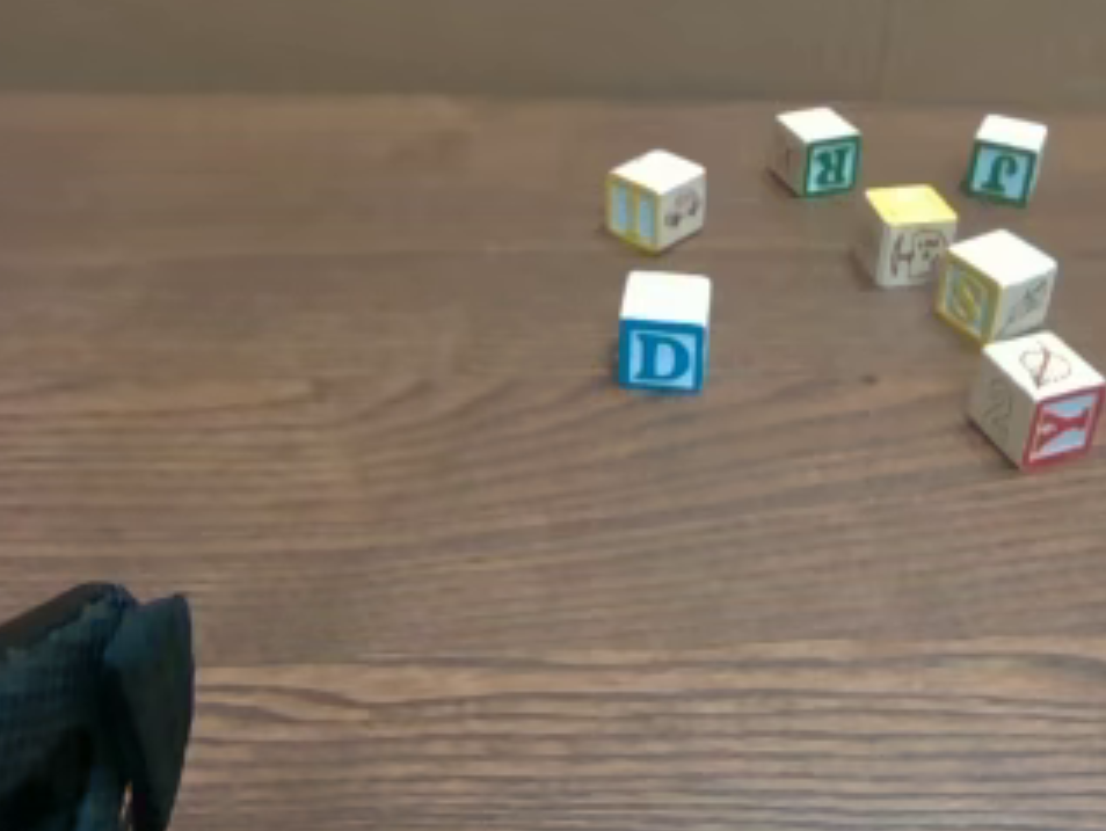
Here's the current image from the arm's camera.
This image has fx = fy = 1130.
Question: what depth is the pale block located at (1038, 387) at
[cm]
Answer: 35.8

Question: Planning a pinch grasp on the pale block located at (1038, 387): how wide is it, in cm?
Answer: 4.6

